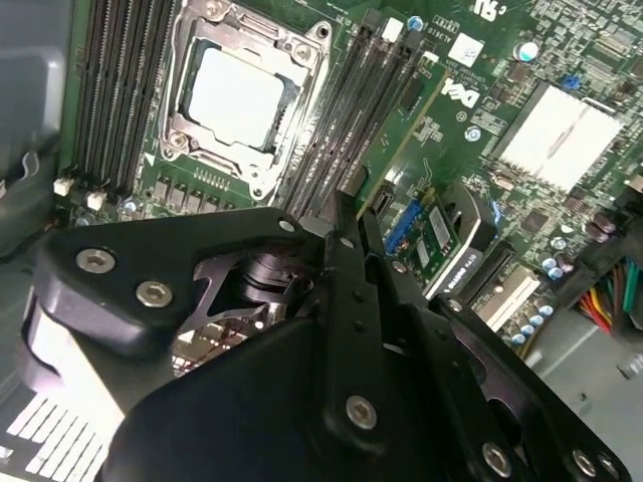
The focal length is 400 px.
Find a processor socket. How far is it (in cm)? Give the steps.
Position in the image: (246, 77)
Opposite edges: (166, 85), (308, 114)
Apparent size = sqrt((308 - 166)^2 + (114 - 85)^2) = 145 px
True size: about 7.6 cm
Distance = focal length * true size / apparent size = 400 * 7.6 / 145 = 21.0 cm
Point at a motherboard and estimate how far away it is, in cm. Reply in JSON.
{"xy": [480, 121], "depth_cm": 20.7}
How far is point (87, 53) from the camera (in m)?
0.204
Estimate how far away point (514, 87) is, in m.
0.198
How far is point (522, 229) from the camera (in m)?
0.234
